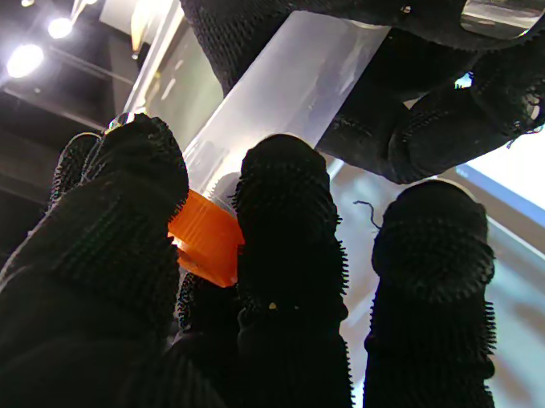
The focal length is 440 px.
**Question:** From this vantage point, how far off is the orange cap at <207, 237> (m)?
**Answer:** 0.123 m

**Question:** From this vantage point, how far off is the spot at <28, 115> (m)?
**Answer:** 4.547 m

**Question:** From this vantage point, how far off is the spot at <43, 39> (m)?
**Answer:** 4.796 m

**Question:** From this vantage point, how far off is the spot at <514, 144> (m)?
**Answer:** 0.772 m

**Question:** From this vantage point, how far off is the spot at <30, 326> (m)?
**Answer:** 0.060 m

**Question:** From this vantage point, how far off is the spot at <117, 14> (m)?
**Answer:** 4.950 m

